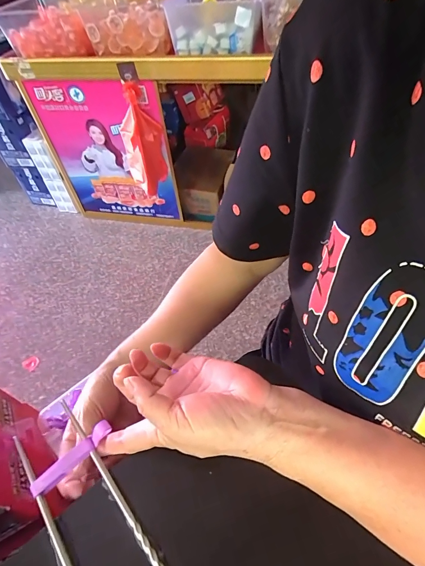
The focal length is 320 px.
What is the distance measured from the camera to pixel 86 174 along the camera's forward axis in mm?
1580

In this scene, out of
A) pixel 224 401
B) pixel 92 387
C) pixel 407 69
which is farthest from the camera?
pixel 92 387

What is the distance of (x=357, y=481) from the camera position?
0.204 metres

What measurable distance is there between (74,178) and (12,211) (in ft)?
2.054

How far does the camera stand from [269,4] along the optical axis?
1.039 metres

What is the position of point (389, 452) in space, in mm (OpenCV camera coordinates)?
(117, 112, 212)

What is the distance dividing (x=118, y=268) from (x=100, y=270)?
9.6 centimetres

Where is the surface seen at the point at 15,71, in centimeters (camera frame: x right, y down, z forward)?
(-78.1, -83.9, 127.0)

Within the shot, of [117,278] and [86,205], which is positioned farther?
[86,205]

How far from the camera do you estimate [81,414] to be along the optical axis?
307 millimetres

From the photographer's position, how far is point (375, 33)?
0.526ft

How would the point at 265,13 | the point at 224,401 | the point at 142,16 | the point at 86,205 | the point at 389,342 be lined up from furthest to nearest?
the point at 86,205 > the point at 142,16 > the point at 265,13 > the point at 224,401 > the point at 389,342

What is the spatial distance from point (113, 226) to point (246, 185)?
1.590 meters

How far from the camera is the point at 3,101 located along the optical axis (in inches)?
61.09

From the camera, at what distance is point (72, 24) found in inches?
46.76

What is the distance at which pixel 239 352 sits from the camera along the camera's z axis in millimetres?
1173

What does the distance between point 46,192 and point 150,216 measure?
73.8cm

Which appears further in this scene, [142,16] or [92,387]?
[142,16]

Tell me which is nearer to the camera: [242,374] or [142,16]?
[242,374]

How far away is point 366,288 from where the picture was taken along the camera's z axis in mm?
204

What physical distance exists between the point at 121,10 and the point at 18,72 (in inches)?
19.85

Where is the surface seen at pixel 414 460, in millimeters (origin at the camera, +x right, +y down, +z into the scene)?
(131, 115, 208)

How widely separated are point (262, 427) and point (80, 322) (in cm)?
124.4
